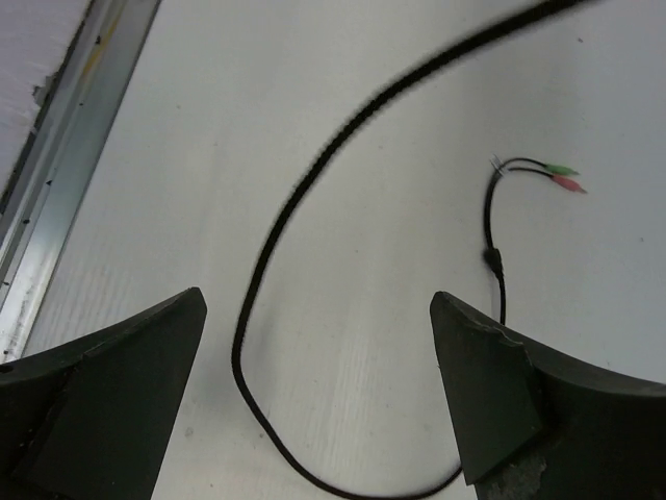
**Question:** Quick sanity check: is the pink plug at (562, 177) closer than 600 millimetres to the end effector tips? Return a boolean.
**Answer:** True

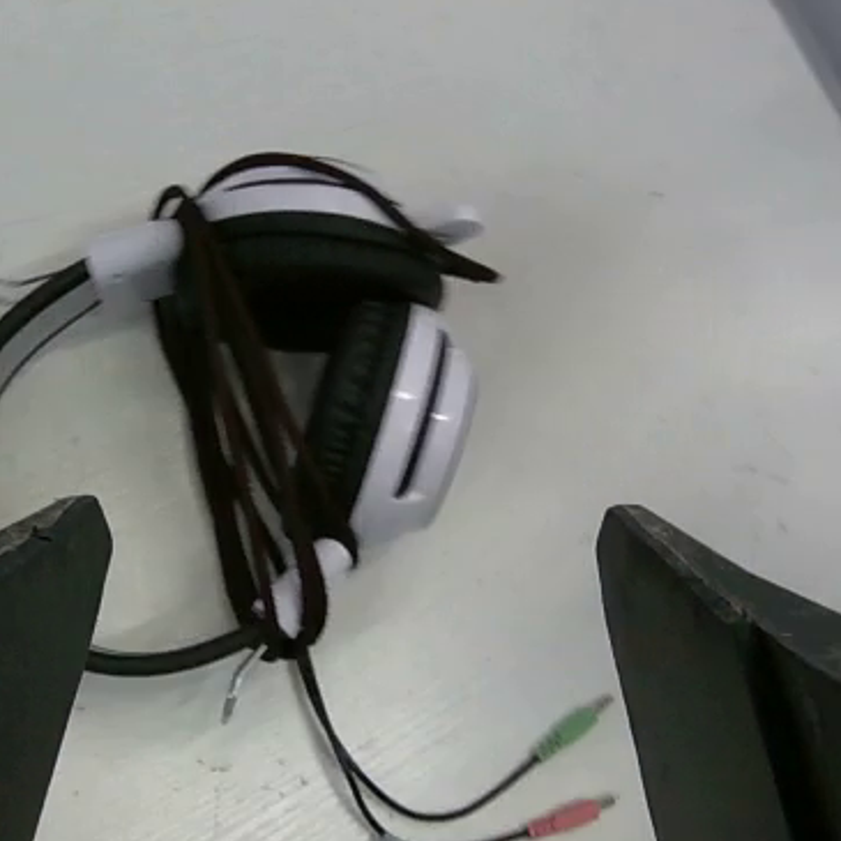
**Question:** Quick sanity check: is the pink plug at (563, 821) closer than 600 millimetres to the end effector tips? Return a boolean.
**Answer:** True

